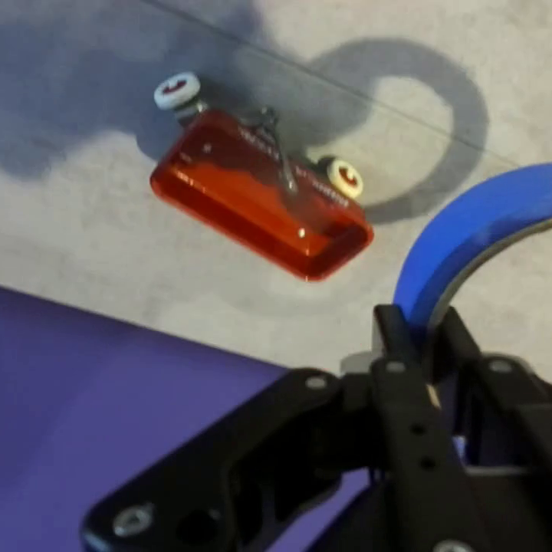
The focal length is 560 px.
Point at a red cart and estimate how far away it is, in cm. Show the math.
Position in the image: (257, 203)
Edges: (181, 134), (371, 242)
Size in pixels = √((371 − 181)² + (242 − 134)²) = 219 px
True size ≈ 9.9 cm
Distance = focal length × true size ÷ size in pixels = 560 × 9.9 ÷ 219 = 25.3 cm
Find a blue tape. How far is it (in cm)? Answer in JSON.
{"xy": [533, 188], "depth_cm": 14.3}
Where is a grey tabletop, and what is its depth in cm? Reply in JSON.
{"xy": [82, 238], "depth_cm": 33.0}
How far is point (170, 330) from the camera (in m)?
0.393
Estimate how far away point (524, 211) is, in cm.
13.9
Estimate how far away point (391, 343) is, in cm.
14.3
